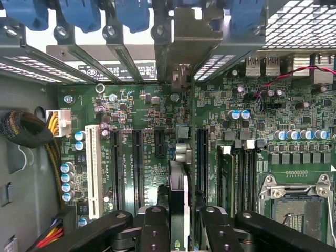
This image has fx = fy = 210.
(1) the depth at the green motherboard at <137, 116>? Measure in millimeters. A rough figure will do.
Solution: 196 mm
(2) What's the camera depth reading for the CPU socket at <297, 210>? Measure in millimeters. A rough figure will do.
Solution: 205 mm
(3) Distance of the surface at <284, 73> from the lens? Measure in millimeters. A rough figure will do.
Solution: 180 mm
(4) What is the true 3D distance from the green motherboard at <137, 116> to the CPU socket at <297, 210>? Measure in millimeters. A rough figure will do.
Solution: 184 mm
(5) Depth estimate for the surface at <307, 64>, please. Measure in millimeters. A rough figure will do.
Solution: 170 mm
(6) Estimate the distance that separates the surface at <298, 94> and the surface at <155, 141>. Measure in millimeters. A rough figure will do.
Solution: 145 mm
